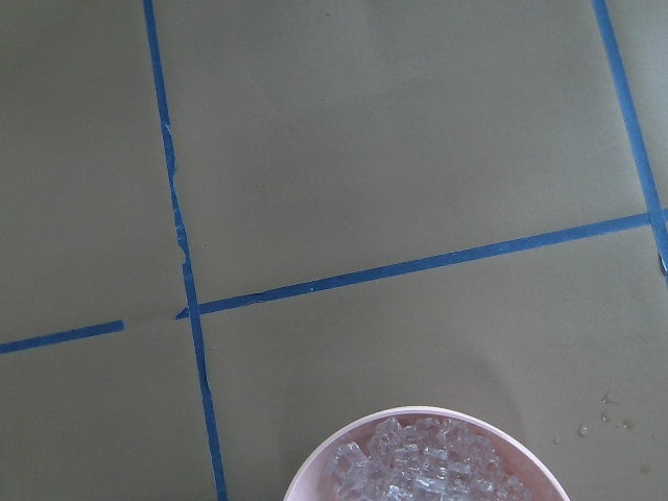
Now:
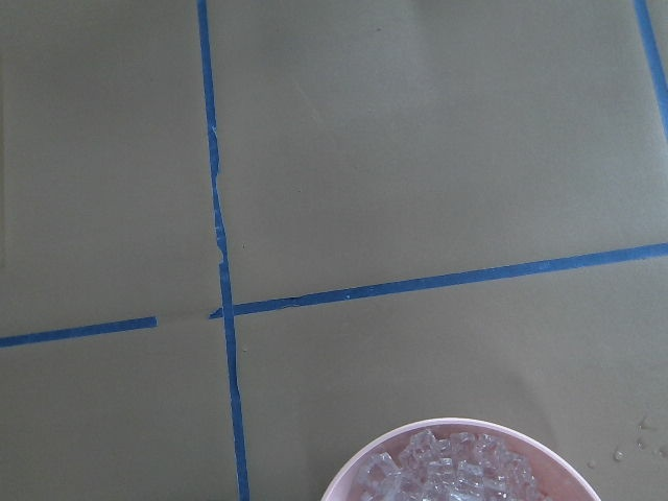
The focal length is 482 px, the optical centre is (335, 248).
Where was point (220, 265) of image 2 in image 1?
[183, 265]
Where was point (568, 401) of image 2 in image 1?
[532, 380]
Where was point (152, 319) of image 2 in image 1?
[119, 323]
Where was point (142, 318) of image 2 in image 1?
[109, 323]
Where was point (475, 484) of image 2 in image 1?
[440, 469]
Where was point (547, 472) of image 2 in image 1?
[509, 453]
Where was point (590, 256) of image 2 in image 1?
[548, 234]
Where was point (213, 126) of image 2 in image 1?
[166, 124]
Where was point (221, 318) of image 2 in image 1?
[187, 318]
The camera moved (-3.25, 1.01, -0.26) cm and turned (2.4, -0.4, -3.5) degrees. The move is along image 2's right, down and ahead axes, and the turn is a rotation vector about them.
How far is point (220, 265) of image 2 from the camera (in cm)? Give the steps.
Same point in image 1: (183, 265)
Lens distortion: small
Corrected for the turn = (183, 265) rotated by (-2.4, 0.4, 3.5) degrees = (185, 276)
Disparity in x = 185 - 220 = -35 px
Pixels from centre = 185 - 335 = -150 px
Depth = (focal length * move right - pixels from centre * move ahead) / disparity = (482 * (-3.25) - (-150) * (-0.26)) / (-35) = (-1566.5 - 39) / (-35) = -1605.5 / (-35) = 45.9 cm
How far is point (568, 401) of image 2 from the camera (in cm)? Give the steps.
Same point in image 1: (532, 380)
Lens distortion: small
Corrected for the turn = (532, 380) rotated by (-2.4, 0.4, 3.5) degrees = (529, 415)
Disparity in x = 529 - 568 = -39 px
Pixels from centre = 529 - 335 = 194 px
Depth = (focal length * move right - pixels from centre * move ahead) / disparity = (482 * (-3.25) - 194 * (-0.26)) / (-39) = (-1566.5 - (-50.44)) / (-39) = -1516.06 / (-39) = 38.9 cm
